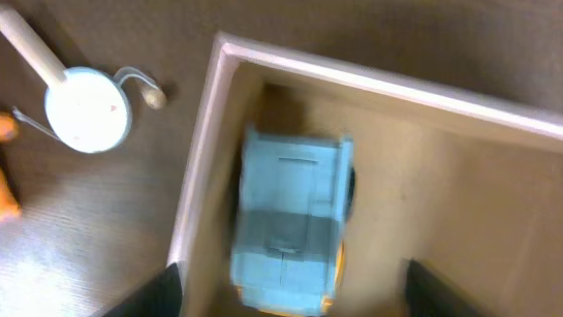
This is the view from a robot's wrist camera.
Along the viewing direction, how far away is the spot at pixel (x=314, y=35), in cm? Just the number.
20.5

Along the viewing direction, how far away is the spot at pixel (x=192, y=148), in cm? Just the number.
22.0

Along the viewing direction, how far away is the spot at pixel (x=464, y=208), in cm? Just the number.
20.5

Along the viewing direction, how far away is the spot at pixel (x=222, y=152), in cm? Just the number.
13.0

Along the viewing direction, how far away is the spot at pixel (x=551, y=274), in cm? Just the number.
20.6

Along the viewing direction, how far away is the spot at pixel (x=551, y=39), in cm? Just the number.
19.2

